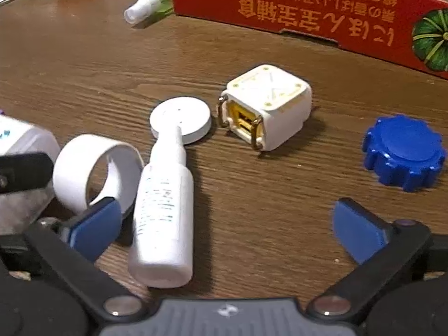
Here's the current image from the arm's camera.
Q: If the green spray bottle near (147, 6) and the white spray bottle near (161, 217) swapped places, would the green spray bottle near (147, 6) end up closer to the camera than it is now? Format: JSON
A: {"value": "yes"}
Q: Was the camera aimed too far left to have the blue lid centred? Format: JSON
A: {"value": "yes"}
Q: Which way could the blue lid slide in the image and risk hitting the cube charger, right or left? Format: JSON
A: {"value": "left"}
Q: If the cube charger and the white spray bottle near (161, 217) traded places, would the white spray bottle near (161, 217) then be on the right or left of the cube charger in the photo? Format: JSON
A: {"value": "right"}
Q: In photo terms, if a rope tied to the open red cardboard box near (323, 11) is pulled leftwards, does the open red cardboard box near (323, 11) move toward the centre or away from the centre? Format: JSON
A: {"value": "toward the centre"}
